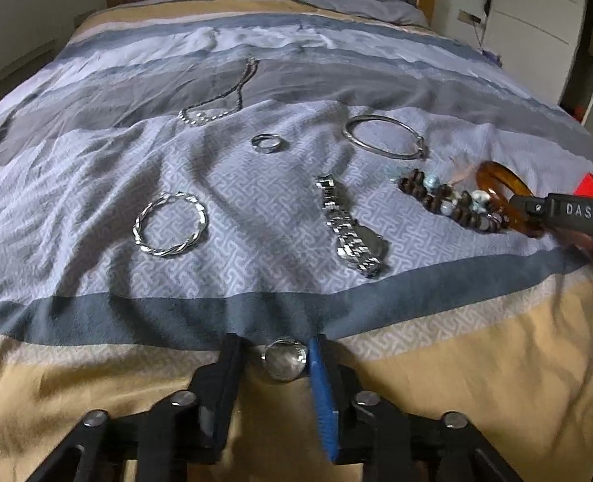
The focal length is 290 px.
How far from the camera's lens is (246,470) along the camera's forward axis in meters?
0.07

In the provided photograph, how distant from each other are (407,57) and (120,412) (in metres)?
0.65

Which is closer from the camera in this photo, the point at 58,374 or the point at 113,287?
the point at 58,374

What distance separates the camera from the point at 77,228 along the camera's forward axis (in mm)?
131

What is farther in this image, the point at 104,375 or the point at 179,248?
the point at 179,248

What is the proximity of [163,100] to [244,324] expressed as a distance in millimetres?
247

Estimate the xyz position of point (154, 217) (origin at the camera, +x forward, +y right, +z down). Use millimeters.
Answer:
(141, -74, -13)

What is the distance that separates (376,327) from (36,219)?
0.21 metres

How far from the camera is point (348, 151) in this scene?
7.71 inches

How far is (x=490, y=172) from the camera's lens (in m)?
0.20

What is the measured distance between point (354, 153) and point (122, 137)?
180 millimetres

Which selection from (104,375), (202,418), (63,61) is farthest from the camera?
(63,61)

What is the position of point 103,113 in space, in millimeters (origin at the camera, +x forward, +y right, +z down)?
(233, -193, -136)

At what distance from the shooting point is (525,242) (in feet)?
0.51

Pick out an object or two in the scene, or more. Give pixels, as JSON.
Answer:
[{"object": "small silver ring", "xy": [284, 360]}, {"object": "bed", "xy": [30, 133]}]

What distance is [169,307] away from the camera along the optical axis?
11.1cm

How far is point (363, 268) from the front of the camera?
0.436 feet

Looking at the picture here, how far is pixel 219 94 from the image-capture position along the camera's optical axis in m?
0.26
